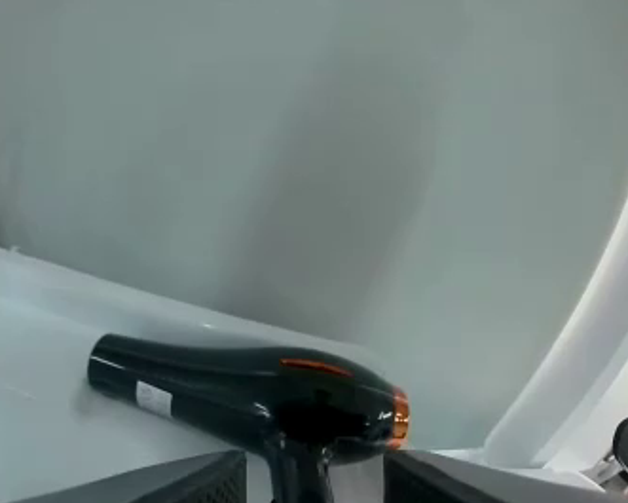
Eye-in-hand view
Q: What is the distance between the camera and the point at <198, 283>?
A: 40.3 centimeters
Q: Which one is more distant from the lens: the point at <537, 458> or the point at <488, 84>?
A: The point at <537, 458>
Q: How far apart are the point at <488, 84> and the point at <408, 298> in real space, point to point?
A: 40.1 centimeters
